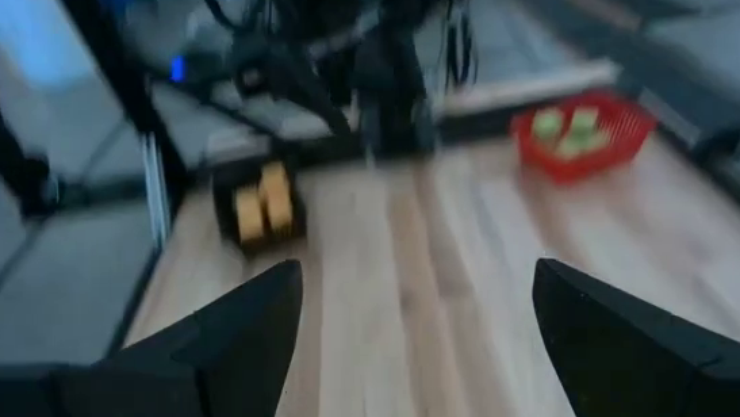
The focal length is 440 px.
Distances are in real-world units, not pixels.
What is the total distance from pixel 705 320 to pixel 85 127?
3451 mm

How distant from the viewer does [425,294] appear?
0.486 meters

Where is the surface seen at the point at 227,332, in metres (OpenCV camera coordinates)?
(-0.022, 0.019, 0.069)

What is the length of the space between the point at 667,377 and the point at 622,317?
0.012 meters

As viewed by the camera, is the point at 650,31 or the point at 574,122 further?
the point at 650,31

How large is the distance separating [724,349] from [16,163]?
0.880 metres

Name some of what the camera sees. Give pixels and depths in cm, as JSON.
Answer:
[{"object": "orange blocks", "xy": [264, 205], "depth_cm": 61.4}]

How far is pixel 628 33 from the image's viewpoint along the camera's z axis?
287.5 centimetres

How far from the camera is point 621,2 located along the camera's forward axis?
10.787 feet

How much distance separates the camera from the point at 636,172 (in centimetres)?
56.9

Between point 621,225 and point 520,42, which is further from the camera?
point 520,42

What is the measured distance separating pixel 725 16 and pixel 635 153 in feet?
10.519

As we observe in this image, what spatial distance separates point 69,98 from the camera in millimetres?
3443

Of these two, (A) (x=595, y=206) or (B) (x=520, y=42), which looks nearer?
(A) (x=595, y=206)

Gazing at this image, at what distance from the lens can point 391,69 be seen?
607mm

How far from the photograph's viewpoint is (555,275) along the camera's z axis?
0.310ft

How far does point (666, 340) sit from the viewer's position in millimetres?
65

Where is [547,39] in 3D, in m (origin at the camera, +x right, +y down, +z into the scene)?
(1.221, -1.160, 2.987)
